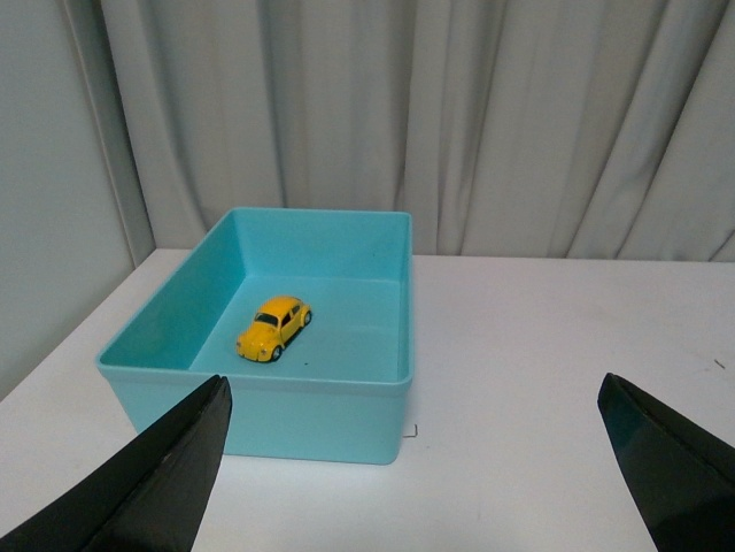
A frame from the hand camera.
> Work out how far the point at (83, 59) is from the camera's viewpoint.
0.530 meters
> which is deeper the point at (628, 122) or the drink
The camera can't see the drink from here.
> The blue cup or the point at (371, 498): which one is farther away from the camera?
This image doesn't seem to have a blue cup in it.
> Can the camera see the toy right now? Reply YES or NO.
YES
> Estimate how far from the lens the point at (694, 506) is.
0.076 meters
